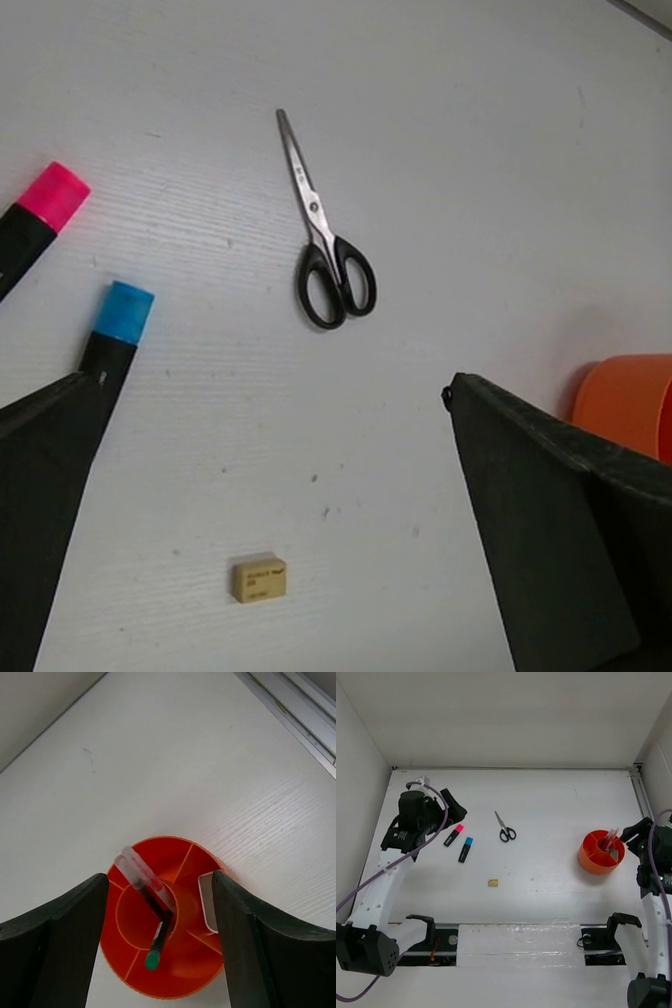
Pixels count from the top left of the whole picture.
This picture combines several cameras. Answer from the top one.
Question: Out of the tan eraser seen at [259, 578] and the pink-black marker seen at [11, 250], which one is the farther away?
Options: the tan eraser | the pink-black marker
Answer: the tan eraser

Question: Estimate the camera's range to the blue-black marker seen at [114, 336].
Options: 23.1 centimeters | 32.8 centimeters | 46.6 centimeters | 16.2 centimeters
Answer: 32.8 centimeters

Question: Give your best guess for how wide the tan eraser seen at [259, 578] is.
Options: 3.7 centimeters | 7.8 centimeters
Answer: 3.7 centimeters

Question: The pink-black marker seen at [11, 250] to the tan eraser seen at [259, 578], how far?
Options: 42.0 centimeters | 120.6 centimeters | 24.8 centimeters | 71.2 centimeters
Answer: 24.8 centimeters

